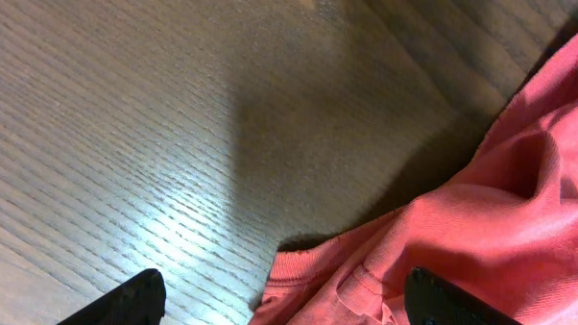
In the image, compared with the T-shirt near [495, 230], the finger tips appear lower.
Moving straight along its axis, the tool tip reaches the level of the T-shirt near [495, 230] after 36 millimetres.
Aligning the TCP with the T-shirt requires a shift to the right.
